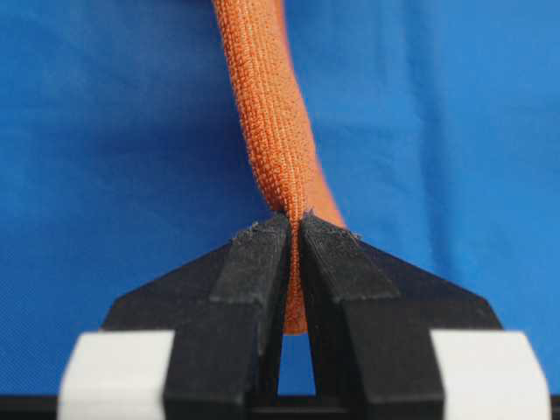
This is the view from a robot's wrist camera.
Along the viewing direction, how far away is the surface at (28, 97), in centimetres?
33.7 cm
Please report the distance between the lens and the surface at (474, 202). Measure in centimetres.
32.0 cm
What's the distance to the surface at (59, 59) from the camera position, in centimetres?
34.2 cm
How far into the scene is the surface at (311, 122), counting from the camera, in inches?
13.0 in
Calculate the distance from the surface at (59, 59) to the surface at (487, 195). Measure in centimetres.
27.0 cm
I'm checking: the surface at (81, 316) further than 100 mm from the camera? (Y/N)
Y
